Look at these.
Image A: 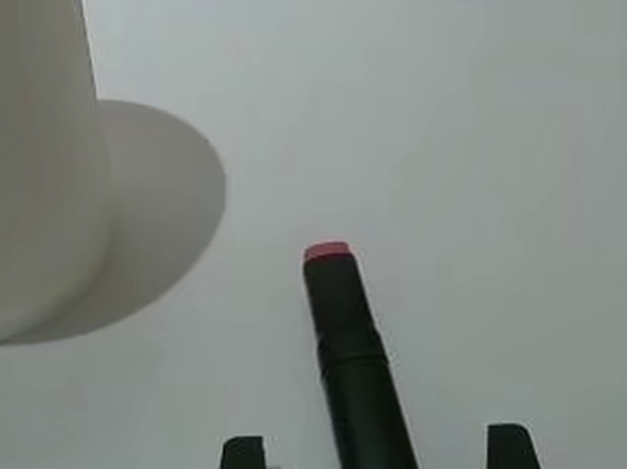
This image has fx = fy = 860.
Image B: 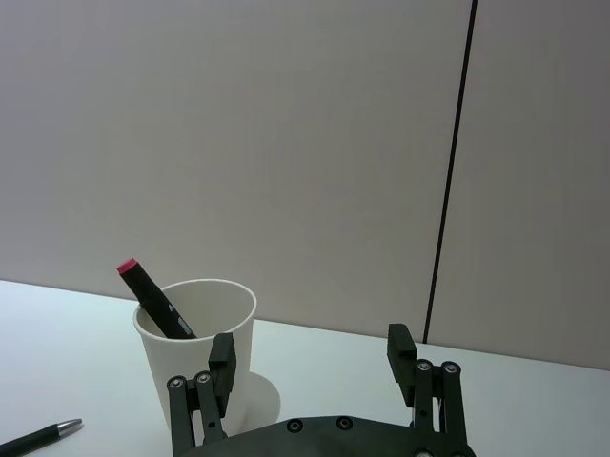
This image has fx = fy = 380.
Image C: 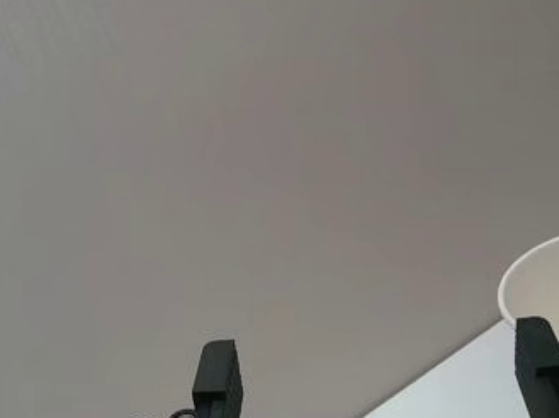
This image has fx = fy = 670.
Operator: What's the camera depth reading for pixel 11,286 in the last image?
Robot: 0.322 meters.
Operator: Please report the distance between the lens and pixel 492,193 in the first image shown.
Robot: 0.245 meters.
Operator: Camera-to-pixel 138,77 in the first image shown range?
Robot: 0.295 meters.
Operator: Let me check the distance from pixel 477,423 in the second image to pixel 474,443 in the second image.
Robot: 0.023 meters.
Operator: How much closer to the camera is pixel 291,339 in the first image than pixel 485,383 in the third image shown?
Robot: 0.192 meters.
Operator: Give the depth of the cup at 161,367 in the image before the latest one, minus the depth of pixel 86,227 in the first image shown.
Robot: 0.042 meters.
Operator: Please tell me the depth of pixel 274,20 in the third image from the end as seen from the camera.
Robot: 0.309 meters.
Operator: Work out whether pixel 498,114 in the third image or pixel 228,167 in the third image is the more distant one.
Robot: Pixel 498,114 in the third image.
